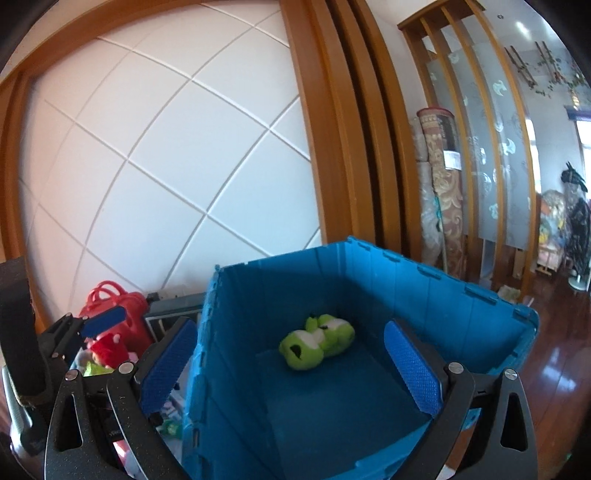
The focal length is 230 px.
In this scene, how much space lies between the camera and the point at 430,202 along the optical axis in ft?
3.068

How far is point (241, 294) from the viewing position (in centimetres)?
61.3

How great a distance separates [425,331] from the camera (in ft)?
1.172

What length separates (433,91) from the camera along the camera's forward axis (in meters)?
0.971

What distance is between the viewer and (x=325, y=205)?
2.728ft

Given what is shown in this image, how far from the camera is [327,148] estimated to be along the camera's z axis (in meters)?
0.785

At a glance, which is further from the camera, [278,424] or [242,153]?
[242,153]

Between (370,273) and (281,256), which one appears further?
(281,256)

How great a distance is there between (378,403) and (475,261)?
1.190 meters

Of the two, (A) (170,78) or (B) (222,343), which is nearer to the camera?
(B) (222,343)

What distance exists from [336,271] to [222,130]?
67.4 cm

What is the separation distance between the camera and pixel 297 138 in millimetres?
853

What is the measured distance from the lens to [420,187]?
3.023 feet

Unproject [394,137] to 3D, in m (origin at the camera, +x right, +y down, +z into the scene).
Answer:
(0.453, -0.499, 0.829)

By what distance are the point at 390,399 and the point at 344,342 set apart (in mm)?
194

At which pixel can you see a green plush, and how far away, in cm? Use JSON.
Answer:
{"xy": [316, 345], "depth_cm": 53.5}

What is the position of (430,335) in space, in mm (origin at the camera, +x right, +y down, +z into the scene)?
(259, 155, 344)

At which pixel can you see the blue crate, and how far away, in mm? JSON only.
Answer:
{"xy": [462, 314], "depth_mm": 273}

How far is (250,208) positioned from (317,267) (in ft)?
1.248
